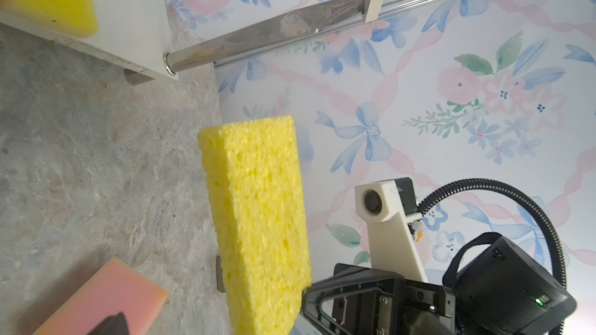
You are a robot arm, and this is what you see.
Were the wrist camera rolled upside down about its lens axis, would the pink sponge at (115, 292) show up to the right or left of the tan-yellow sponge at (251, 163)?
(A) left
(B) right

B

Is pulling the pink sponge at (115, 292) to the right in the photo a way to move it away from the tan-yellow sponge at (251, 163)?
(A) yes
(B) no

B

